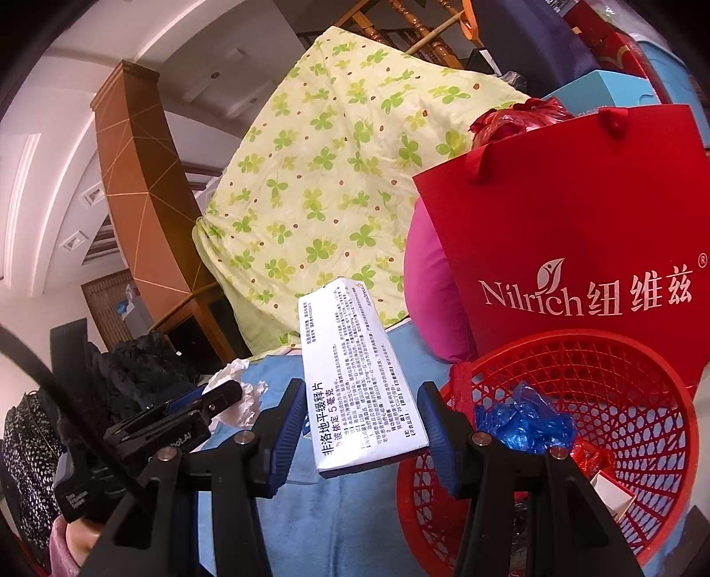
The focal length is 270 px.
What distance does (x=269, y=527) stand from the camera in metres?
0.303

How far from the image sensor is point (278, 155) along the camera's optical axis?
3.416 ft

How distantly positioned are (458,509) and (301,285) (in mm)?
1053

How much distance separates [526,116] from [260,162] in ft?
3.726

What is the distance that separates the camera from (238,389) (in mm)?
203

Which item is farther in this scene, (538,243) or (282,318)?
(282,318)

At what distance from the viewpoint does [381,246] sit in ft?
3.413

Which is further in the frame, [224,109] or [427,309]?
[224,109]

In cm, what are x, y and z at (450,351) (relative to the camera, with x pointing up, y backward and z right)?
(-7.4, -49.3, 17.3)

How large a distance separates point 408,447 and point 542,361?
0.713 feet

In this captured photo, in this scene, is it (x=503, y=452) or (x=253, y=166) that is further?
(x=253, y=166)

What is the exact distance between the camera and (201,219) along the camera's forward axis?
1188 millimetres

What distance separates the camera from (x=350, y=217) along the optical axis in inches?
41.54

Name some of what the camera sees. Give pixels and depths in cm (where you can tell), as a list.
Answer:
- red mesh basket [621, 355]
- tissue wad [249, 408]: 20.6 cm
- white medicine box [355, 382]: 11.0 cm
- blue plastic wrapper [523, 420]: 18.7 cm

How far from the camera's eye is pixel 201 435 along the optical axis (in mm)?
130

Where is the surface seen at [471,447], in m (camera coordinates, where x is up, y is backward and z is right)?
(-0.041, -0.070, 0.034)

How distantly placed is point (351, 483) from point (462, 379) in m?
0.247

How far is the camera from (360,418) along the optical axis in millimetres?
97
